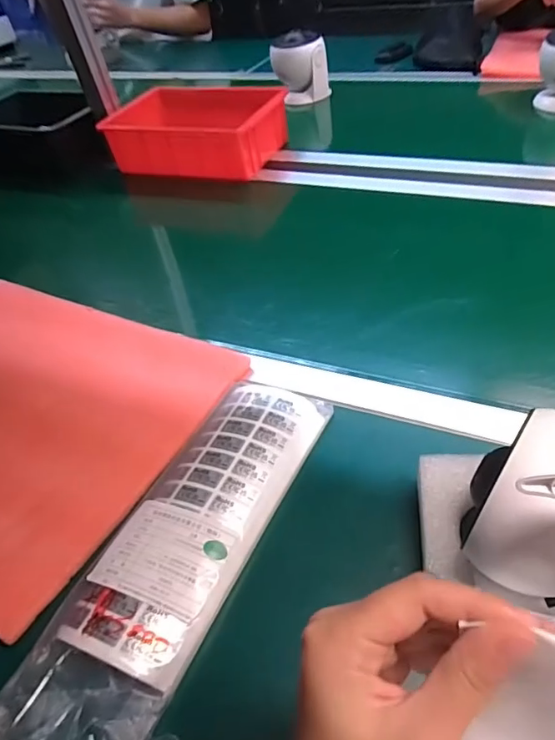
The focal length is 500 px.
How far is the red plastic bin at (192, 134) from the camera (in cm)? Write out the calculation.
Edges: (98, 130), (288, 132)
Real size ~ 34.6 cm
Size in pixels = sqrt((288 - 98)**2 + (132 - 130)**2) = 190 px
Distance from the camera = focal length * real size / size in pixels = 500 * 34.6 / 190 = 91.1 cm
